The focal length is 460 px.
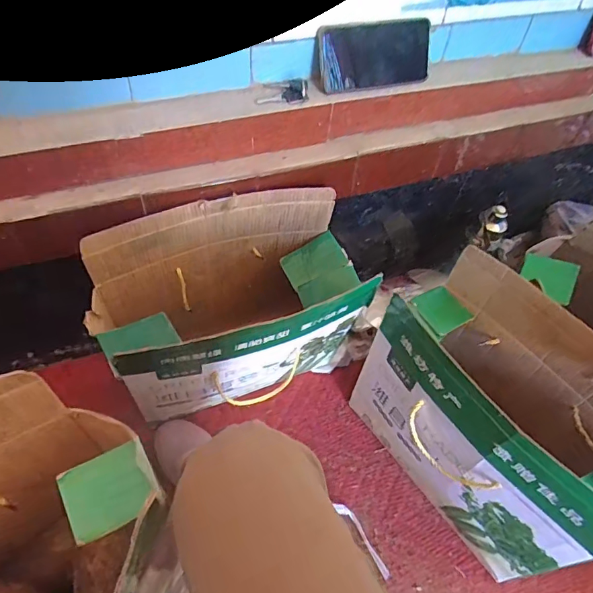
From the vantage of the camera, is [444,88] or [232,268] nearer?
[444,88]

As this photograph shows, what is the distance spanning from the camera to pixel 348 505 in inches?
29.06

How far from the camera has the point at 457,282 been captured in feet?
2.176

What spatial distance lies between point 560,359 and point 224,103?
1.769ft

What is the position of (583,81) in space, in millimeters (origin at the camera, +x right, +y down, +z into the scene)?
(453, -339, 719)

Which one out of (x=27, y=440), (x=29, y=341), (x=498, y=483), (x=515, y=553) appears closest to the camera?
(x=27, y=440)

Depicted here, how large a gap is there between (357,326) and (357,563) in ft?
1.994

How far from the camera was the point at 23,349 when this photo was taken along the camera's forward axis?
2.414ft

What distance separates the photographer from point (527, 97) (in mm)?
687

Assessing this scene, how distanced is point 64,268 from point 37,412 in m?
0.395

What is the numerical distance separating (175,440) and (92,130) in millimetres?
479

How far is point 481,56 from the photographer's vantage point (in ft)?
2.124

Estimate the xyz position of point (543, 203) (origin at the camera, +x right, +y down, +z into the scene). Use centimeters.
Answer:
(50.9, -19.2, 94.0)

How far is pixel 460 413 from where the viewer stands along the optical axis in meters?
0.540

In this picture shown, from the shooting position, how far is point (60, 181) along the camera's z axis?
1.716 feet

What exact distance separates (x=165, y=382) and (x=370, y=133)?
45.1 cm

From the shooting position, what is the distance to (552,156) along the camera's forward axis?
0.903 metres

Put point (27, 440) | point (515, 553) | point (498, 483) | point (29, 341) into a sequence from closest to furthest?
point (27, 440) → point (498, 483) → point (515, 553) → point (29, 341)

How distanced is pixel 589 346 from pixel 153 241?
555 mm

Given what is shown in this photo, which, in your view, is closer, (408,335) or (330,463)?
(408,335)

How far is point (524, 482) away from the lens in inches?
19.81

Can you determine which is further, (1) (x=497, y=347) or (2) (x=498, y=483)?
(1) (x=497, y=347)

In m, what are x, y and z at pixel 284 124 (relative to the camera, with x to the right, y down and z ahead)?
(-0.015, -0.218, 0.579)
